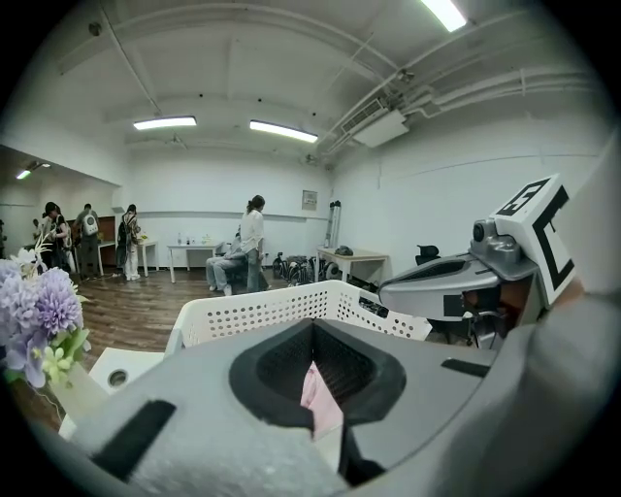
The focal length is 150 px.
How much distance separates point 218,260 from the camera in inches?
82.76

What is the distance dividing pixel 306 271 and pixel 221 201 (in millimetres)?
2659

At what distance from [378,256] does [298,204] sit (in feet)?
8.607

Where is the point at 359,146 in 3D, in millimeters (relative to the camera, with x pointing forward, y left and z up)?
(3012, -1202, 2451)

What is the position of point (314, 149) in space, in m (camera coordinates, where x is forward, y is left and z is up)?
(3.369, -0.137, 2.558)

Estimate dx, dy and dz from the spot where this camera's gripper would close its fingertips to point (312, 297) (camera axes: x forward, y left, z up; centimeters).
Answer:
(22.6, 0.0, -6.5)

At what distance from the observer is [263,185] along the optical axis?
354.1 cm

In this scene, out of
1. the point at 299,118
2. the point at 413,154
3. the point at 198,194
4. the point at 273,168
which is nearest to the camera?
the point at 413,154

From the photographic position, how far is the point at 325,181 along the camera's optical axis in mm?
4197

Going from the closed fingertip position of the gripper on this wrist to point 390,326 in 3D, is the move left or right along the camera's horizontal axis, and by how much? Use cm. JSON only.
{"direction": "right", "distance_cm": 15.0}

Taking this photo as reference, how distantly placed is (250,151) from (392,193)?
137.53 inches

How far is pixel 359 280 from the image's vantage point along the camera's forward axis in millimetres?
3255

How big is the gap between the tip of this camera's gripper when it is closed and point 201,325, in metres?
0.234

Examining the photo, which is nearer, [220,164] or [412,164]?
[412,164]

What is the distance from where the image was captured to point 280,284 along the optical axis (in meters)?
2.855

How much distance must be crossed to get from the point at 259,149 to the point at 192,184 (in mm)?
1882

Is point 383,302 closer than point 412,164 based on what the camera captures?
Yes

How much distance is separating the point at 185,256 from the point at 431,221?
16.852ft

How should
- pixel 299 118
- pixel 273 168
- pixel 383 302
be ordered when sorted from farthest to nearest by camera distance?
pixel 273 168 > pixel 299 118 > pixel 383 302

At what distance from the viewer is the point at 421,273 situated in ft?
0.423

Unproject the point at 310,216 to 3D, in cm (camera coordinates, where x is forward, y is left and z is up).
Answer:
(418.6, -1.2, 89.2)

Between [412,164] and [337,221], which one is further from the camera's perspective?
[337,221]

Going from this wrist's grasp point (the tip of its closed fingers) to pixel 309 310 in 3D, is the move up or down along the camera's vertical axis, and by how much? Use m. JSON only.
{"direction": "down", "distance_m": 0.096}

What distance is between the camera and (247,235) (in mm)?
1902

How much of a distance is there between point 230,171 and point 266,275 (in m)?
2.736

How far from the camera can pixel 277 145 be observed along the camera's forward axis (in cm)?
319.7

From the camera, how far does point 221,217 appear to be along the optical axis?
329.1 centimetres
